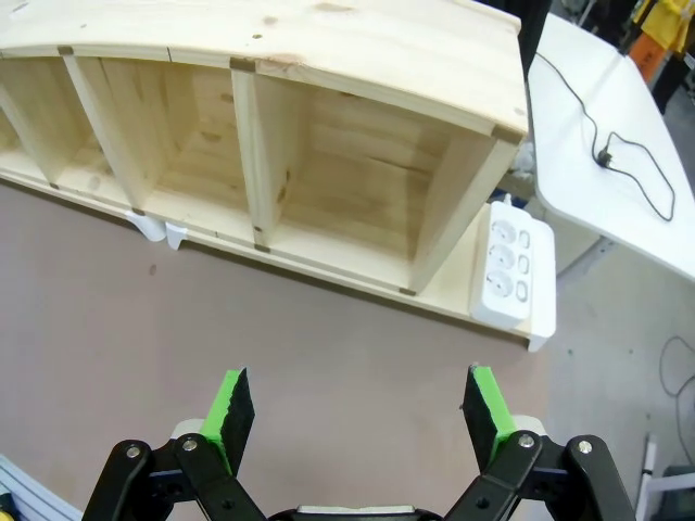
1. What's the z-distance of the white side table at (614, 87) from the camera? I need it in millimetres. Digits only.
1031
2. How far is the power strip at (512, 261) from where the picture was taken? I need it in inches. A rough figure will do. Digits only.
19
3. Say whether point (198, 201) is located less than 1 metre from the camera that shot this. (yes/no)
Yes.
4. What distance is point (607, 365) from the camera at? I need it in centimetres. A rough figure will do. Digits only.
151
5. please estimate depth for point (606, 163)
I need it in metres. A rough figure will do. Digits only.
0.78
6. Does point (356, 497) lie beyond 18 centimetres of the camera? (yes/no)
Yes.
